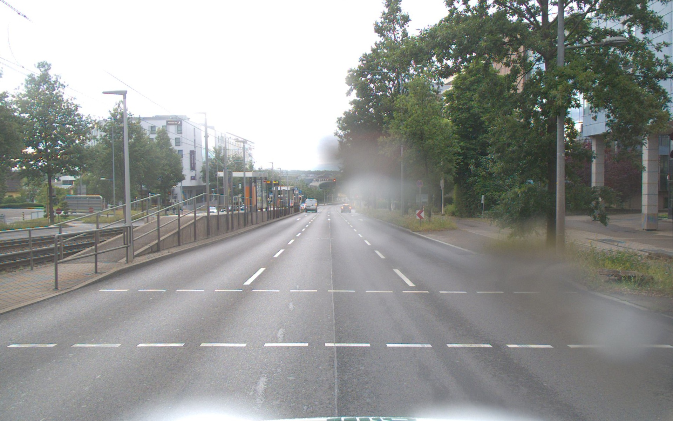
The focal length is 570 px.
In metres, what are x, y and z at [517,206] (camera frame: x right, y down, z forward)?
(5.09, -0.02, 16.44)

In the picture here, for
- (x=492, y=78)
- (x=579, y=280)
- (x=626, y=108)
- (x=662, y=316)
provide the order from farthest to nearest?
(x=492, y=78)
(x=626, y=108)
(x=579, y=280)
(x=662, y=316)

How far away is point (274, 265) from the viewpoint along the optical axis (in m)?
14.7

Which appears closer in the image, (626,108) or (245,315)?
(245,315)

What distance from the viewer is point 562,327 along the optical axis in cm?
751

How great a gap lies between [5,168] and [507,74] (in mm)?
38806

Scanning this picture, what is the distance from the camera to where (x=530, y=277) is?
12.7 meters

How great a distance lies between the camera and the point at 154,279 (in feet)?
38.7

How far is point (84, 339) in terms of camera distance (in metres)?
6.57

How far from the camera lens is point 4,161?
40990mm

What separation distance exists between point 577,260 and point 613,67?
4.71 meters

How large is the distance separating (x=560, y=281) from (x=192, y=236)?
46.2 feet

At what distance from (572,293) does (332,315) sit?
4.82 m

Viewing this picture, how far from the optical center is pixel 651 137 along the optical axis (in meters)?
14.6

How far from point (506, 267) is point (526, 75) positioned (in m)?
6.55

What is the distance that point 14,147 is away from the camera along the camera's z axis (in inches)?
1601

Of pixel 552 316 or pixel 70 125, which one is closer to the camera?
pixel 552 316

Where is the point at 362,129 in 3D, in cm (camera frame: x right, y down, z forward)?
(172, -626, 4776)

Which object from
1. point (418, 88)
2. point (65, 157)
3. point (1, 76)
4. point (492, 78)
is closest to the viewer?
point (492, 78)

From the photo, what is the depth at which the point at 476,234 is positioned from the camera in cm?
3014

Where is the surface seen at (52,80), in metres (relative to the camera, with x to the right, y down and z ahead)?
(-26.66, -11.11, 52.05)

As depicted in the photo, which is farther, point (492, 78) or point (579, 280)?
point (492, 78)

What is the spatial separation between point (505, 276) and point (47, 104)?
1931 inches
